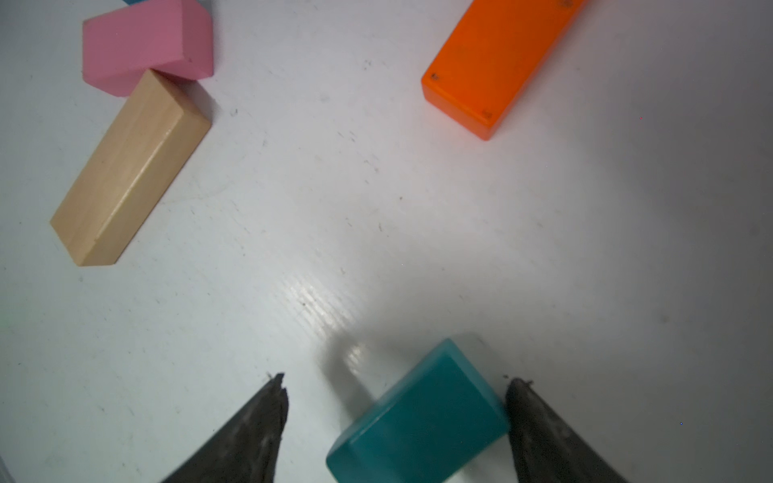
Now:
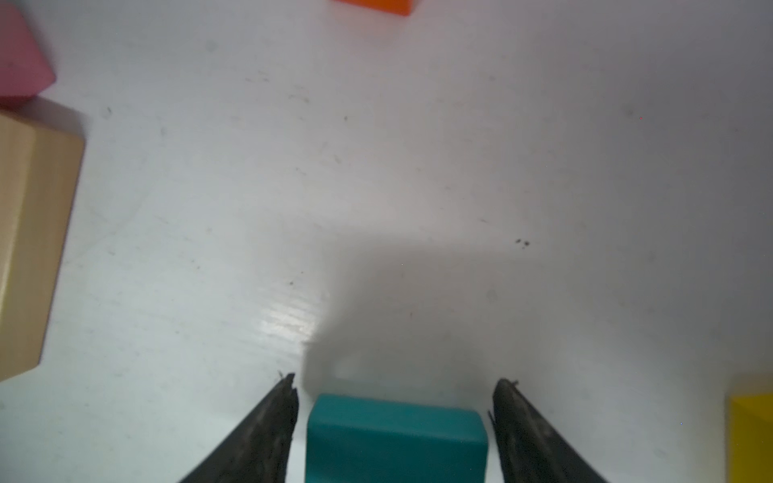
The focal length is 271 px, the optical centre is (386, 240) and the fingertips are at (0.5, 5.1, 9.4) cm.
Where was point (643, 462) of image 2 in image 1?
out of view
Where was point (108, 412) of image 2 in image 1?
[139, 324]
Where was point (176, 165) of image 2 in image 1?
[262, 171]
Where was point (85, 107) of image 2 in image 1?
[222, 102]
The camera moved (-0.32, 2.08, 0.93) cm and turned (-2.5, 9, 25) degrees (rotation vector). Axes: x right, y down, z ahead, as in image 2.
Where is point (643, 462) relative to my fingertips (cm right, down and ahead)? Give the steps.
Match in image 1: out of view, so can't triangulate
Depth ≈ 10.1 cm
Right of the camera ≈ 9.6 cm
Down from the camera ≈ 7.7 cm
Offset = (right, down, depth) - fingertips = (9.6, 7.7, 10.1) - (0.5, 5.1, 9.4) = (9.1, 2.6, 0.7) cm
Would the fingertips close on that exact spot? no
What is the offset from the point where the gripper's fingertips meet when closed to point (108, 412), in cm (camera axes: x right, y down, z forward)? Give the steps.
Match in image 1: (139, 324)
Lens distortion: small, but non-square pixels can throw off triangulation
Depth ≈ 10.4 cm
Right of the camera ≈ -10.7 cm
Down from the camera ≈ 6.2 cm
Offset = (right, down, depth) - fingertips = (-10.7, 6.2, 10.4) - (0.5, 5.1, 9.4) = (-11.2, 1.1, 1.0) cm
Would the fingertips close on that exact spot? no
